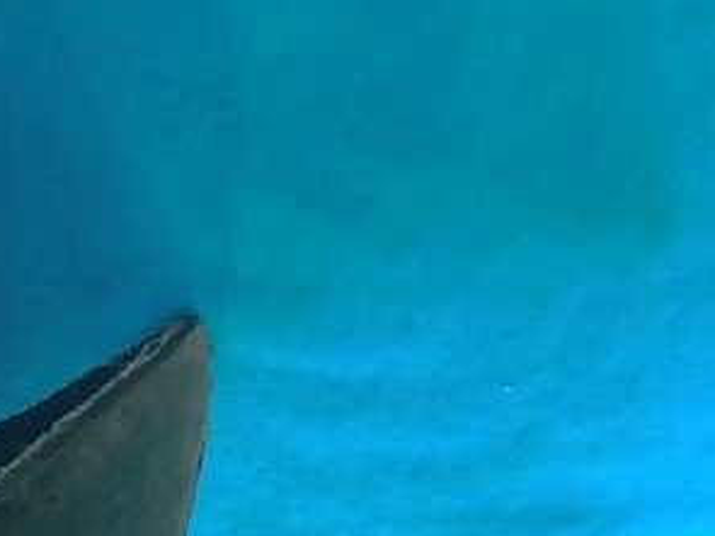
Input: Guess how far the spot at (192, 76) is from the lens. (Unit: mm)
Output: 138 mm
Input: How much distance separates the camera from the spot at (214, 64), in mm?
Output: 138 mm
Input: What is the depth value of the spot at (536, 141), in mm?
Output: 151 mm
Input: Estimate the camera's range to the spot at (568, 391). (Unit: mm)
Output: 176 mm
